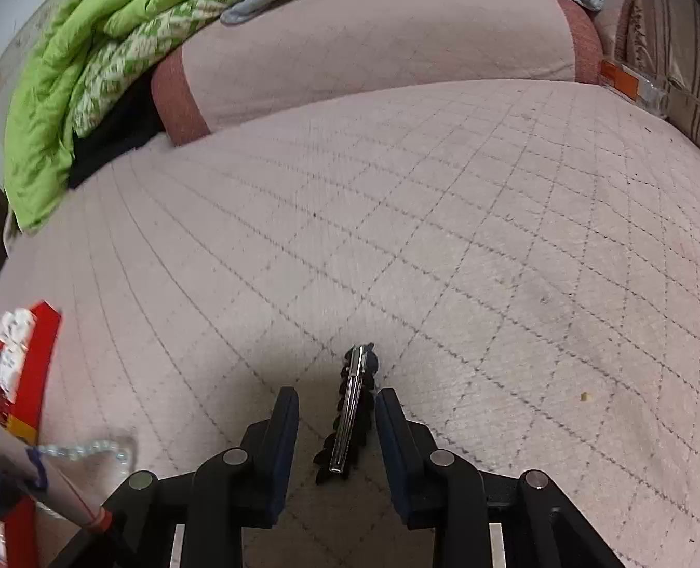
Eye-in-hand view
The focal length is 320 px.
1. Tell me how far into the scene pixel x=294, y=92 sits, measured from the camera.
about 411mm
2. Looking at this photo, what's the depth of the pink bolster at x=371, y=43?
about 363mm
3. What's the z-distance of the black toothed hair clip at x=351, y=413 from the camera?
about 124mm
